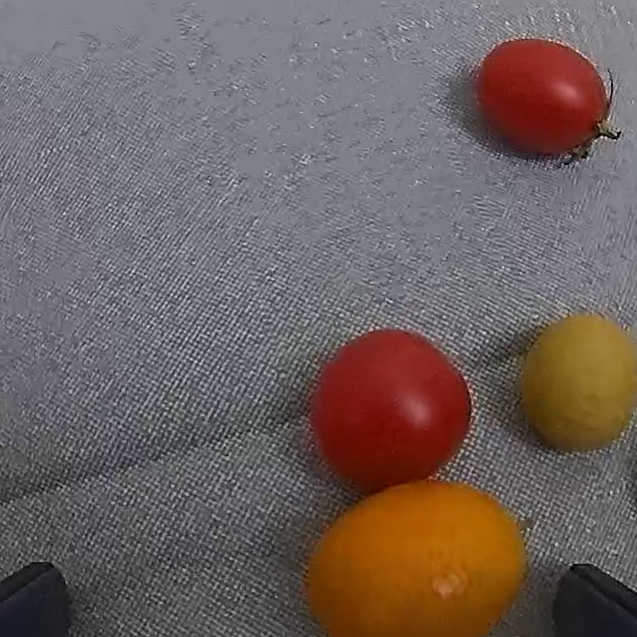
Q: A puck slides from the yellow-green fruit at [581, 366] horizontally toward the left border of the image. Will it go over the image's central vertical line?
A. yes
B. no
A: A
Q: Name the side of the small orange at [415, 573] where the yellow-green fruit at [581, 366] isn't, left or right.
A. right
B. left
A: B
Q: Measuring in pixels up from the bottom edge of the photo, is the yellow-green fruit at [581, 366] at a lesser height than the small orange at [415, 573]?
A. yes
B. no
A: B
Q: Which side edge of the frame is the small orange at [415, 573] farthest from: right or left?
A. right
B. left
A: B
